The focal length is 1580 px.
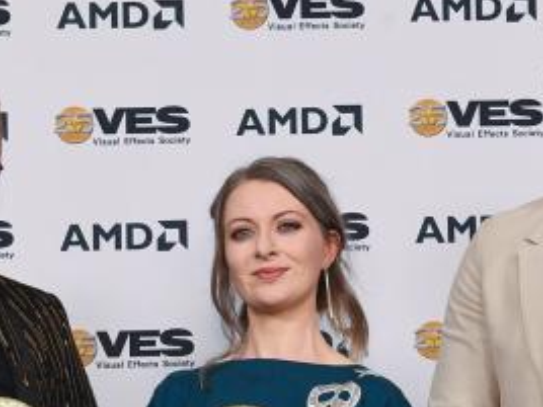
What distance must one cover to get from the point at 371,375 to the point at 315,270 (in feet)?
0.68

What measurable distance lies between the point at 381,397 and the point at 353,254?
35.8 inches

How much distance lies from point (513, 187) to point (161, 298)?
2.69 feet

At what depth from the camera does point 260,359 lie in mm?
2676

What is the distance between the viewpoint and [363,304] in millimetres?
3460

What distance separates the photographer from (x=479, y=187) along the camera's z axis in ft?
11.4

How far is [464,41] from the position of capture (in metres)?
3.51

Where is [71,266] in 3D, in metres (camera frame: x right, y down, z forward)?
(-0.44, 0.14, 3.52)

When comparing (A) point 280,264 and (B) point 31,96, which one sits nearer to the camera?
(A) point 280,264

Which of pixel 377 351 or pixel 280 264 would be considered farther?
pixel 377 351

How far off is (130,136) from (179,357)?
50 centimetres

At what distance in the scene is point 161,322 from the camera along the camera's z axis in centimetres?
350

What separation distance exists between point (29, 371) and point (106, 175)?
38.7 inches

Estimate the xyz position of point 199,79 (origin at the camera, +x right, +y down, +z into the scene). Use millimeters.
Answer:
(-161, -277, 3543)

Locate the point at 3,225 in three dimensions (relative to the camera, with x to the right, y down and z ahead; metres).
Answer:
(-0.59, 0.05, 3.51)

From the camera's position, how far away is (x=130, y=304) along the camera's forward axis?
11.5 ft

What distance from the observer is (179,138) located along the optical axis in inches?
138

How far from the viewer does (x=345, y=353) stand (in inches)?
119

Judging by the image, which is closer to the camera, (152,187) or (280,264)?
(280,264)

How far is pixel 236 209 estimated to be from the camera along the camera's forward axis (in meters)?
2.70

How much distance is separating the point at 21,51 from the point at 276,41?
574 mm
